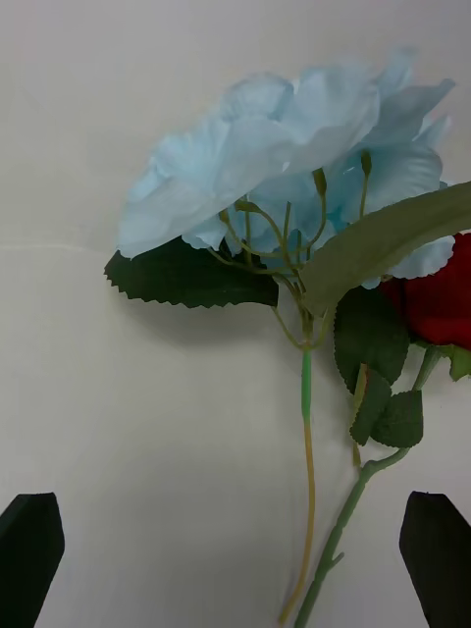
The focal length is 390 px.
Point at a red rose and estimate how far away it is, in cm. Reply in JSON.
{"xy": [442, 306], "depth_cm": 19.4}
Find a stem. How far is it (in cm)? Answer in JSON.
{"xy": [306, 356], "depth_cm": 22.5}
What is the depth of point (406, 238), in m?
0.121
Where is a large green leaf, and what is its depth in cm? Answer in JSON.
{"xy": [176, 271], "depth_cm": 16.3}
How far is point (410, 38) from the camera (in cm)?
23.6
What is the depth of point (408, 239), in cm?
12.1
